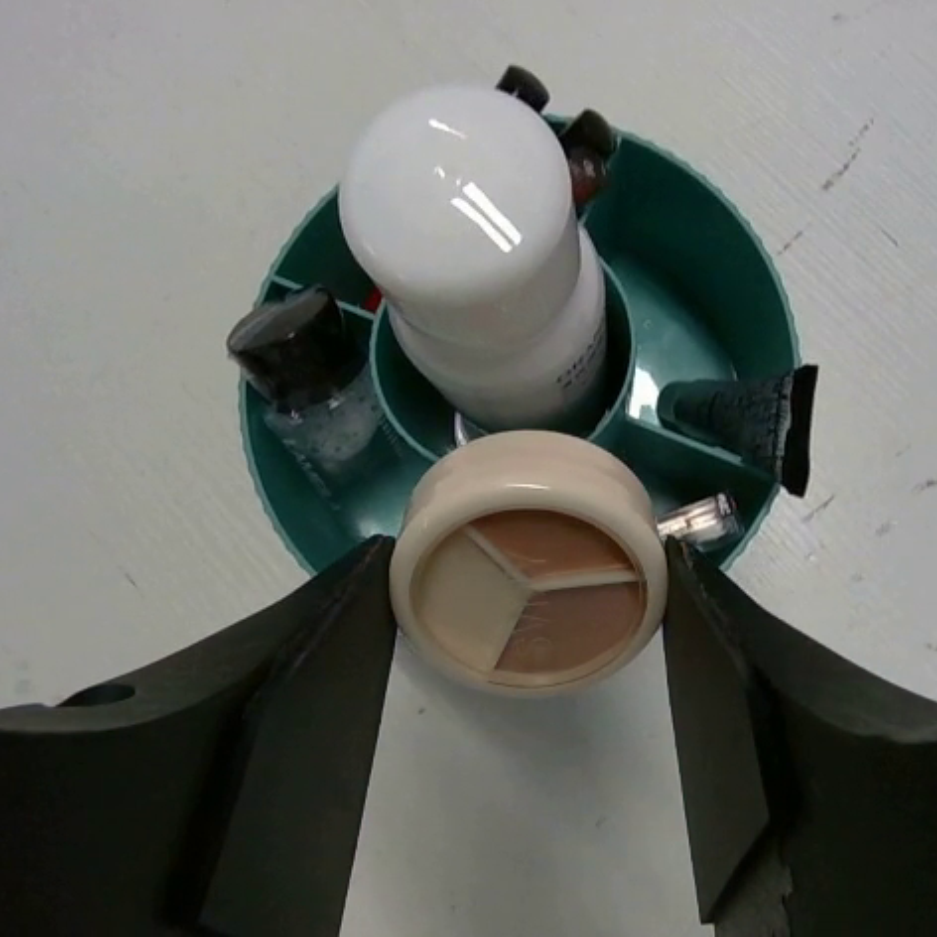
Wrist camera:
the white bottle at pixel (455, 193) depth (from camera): 0.11 meters
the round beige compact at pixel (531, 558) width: 0.05 meters
